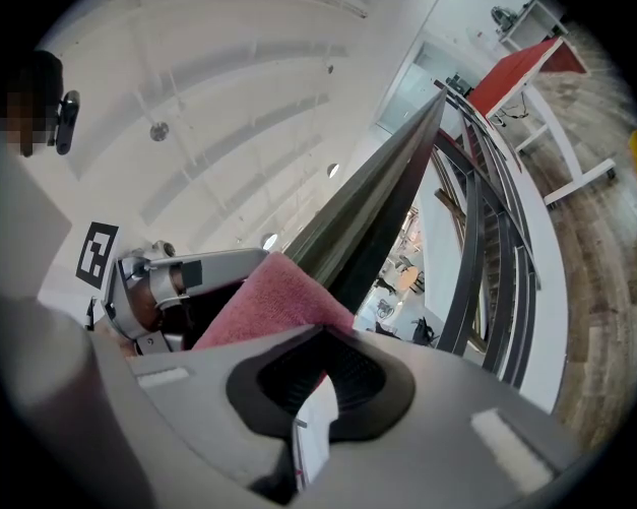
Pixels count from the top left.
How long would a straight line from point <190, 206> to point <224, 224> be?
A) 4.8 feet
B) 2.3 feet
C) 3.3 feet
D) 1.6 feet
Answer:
C
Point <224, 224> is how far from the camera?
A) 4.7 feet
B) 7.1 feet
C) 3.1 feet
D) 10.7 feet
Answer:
D
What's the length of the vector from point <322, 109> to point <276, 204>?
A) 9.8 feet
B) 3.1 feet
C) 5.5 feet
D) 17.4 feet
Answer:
A
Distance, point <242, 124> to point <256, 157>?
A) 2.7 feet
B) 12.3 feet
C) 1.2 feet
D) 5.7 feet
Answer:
A
